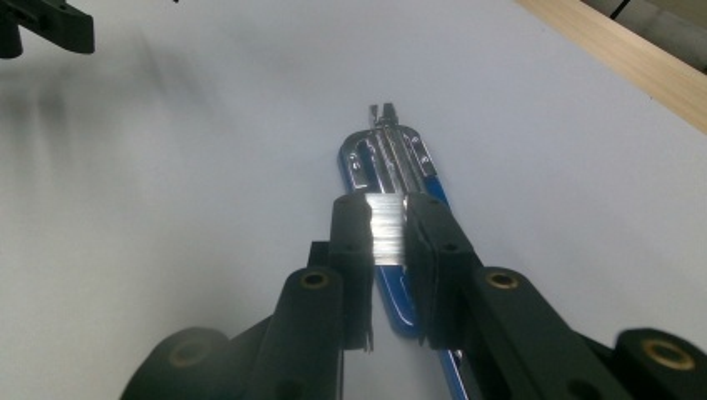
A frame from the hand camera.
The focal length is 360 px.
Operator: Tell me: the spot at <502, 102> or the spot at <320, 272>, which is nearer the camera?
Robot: The spot at <320, 272>
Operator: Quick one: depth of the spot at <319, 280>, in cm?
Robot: 7 cm
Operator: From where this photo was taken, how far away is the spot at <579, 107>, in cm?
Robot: 28 cm
